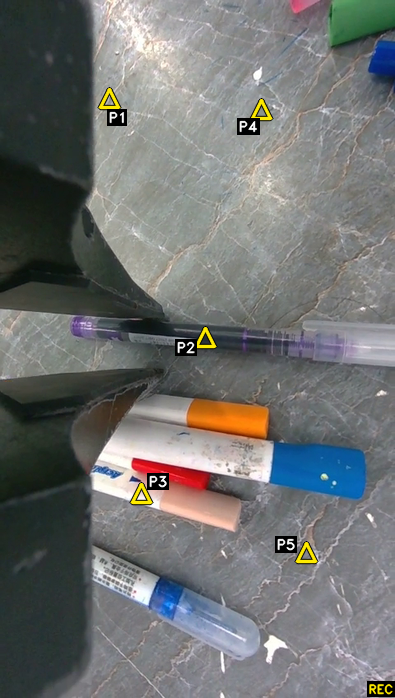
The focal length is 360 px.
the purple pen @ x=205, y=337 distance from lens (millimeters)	138
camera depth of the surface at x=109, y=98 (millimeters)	163
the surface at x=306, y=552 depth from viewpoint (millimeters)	134
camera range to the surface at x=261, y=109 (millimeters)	144
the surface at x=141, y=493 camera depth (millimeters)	142
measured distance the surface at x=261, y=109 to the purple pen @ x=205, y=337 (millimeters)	96
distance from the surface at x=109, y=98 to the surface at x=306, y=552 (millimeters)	212
